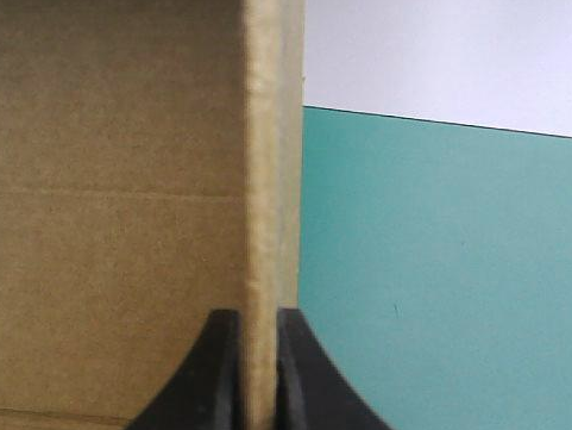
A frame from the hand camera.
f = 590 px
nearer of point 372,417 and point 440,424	point 372,417
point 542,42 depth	66.6 cm
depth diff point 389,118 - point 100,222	45.7 cm
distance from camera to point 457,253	54.3 cm
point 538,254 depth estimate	53.4 cm
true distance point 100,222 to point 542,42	62.4 cm
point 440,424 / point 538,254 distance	17.4 cm
